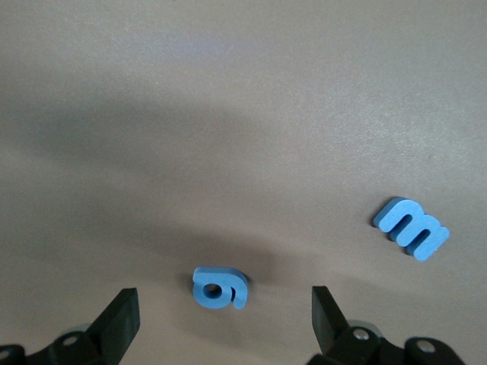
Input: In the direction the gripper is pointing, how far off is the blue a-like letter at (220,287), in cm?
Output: I'd say 1.7 centimetres.
